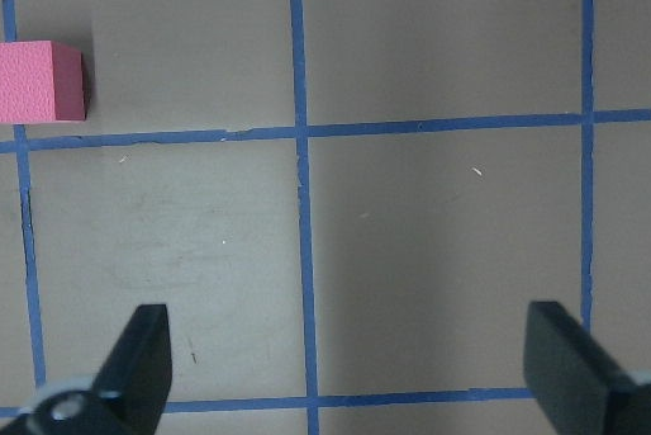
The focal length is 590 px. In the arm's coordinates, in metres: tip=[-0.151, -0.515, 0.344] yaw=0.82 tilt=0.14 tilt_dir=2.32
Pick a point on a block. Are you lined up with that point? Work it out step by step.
Block: pixel (28, 80)
Where the gripper would land: (324, 187)
Error right in the image: about -0.219 m
Error up in the image: about 0.090 m
Image right, in the arm's axes = (cos(yaw), sin(yaw)) = (cos(0.82), sin(0.82)) = (0.682, 0.731)
Image up, in the arm's axes = (-sin(yaw), cos(yaw)) = (-0.731, 0.682)
Move = error right * image right + error up * image up = -0.219 * (0.682, 0.731) + 0.090 * (-0.731, 0.682) = (-0.215, -0.099) m
Goal = tip + move = (-0.151, -0.515) + (-0.215, -0.099) = (-0.366, -0.614) m
Distance to move = sqrt((-0.215)^2 + (-0.099)^2) = 0.237 m
Lined up (within 0.02 m)? 0.237 >= 0.02, so no
